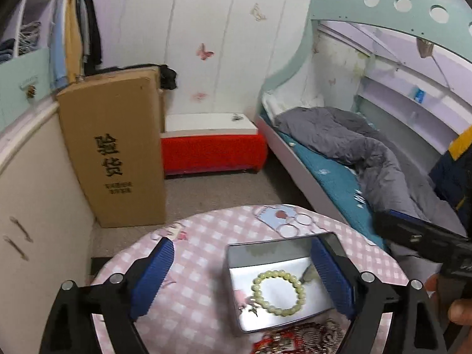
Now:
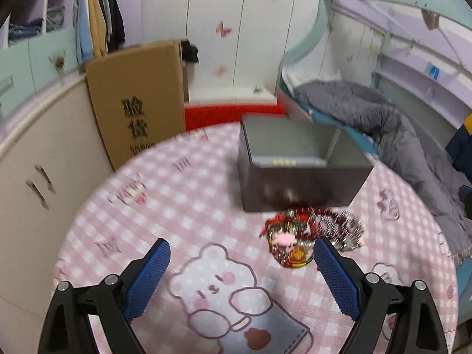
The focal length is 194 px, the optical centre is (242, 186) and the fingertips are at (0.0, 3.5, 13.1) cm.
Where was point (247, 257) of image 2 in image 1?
out of view
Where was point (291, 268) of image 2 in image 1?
out of view
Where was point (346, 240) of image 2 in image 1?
[326, 349]
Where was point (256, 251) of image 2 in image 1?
out of view
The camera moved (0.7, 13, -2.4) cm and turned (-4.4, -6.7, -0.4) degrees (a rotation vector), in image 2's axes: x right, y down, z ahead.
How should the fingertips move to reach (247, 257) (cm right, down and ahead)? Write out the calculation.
Match in image 1: out of view, so can't triangulate
Estimated depth: about 17.2 cm
Right of the camera: about 0.5 cm
Down from the camera: about 6.5 cm
From the fingertips = (right, down, depth) - fingertips = (0.5, 6.5, 17.2) - (0.0, 3.5, 13.1) = (0.5, 3.0, 4.1) cm
Between the fingers? no
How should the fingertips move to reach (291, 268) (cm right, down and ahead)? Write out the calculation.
Match in image 1: out of view, so can't triangulate
Estimated depth: about 16.6 cm
Right of the camera: about 4.6 cm
Down from the camera: about 7.6 cm
From the fingertips = (right, down, depth) - fingertips = (4.6, 7.6, 16.6) - (0.0, 3.5, 13.1) = (4.6, 4.1, 3.5) cm
Between the fingers? no
